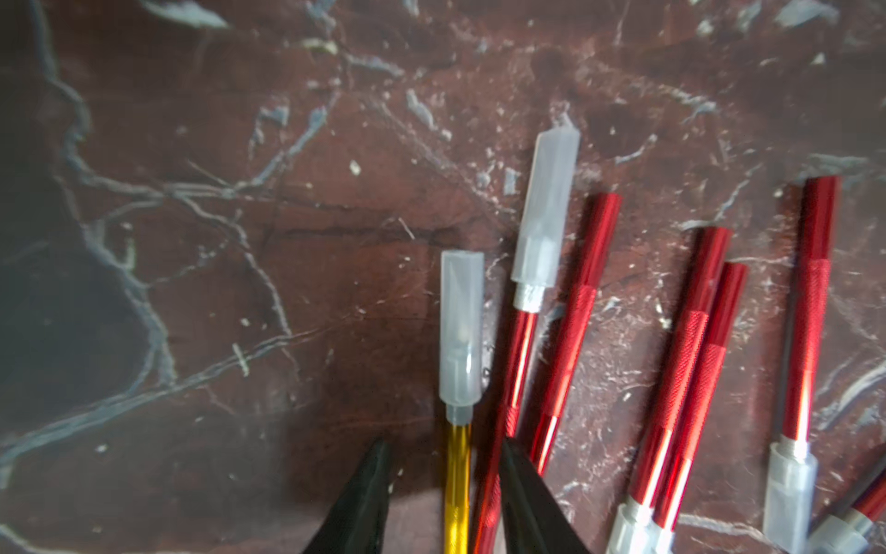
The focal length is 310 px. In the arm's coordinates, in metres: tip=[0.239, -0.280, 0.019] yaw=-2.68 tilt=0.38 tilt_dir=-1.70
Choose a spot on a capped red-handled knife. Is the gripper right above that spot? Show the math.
Capped red-handled knife: pixel (520, 360)
Spot straight below the gripper: (437, 439)
Error right in the image ≈ 0.024 m
Error up in the image ≈ 0.026 m
Image right, in the arm's axes = (cos(yaw), sin(yaw)) = (cos(-2.68), sin(-2.68)) = (-0.895, -0.445)
Image up, in the arm's axes = (-sin(yaw), cos(yaw)) = (0.445, -0.895)
Move = error right × image right + error up × image up = 0.024 × (-0.895, -0.445) + 0.026 × (0.445, -0.895) = (-0.010, -0.034) m
New position = tip + move = (0.239, -0.280) + (-0.010, -0.034) = (0.229, -0.314) m
Distance to move = √((-0.010)² + (-0.034)²) = 0.035 m
Lined up (within 0.02 m)? 0.035 ≥ 0.02, so no
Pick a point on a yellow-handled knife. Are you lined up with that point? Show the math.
Yellow-handled knife: pixel (456, 479)
Spot straight below the gripper: (437, 439)
Error right in the image ≈ 0.004 m
Error up in the image ≈ -0.009 m
Image right, in the arm's axes = (cos(yaw), sin(yaw)) = (cos(-2.68), sin(-2.68)) = (-0.895, -0.445)
Image up, in the arm's axes = (-sin(yaw), cos(yaw)) = (0.445, -0.895)
Move = error right × image right + error up × image up = 0.004 × (-0.895, -0.445) + (-0.009) × (0.445, -0.895) = (-0.008, 0.006) m
New position = tip + move = (0.239, -0.280) + (-0.008, 0.006) = (0.231, -0.274) m
Distance to move = √((-0.008)² + 0.006²) = 0.010 m
Lined up (within 0.02 m)? 0.010 < 0.02, so yes
